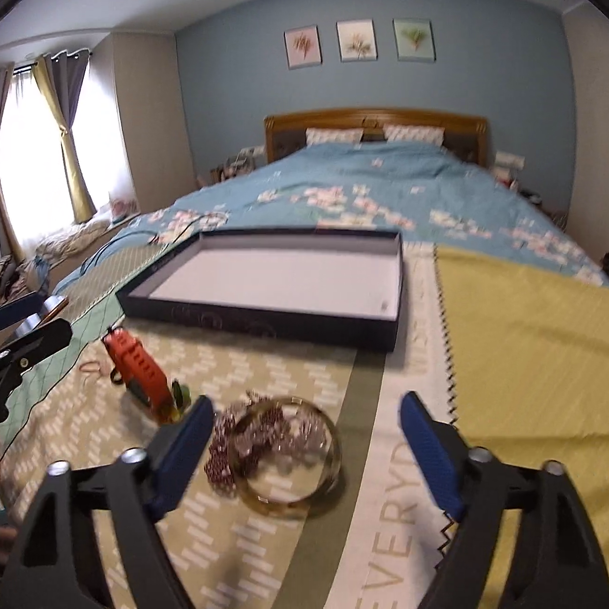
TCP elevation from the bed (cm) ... 4
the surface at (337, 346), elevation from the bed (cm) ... 0
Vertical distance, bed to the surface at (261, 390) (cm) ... 0
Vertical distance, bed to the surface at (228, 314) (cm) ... 2
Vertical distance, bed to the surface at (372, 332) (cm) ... 2
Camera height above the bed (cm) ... 15
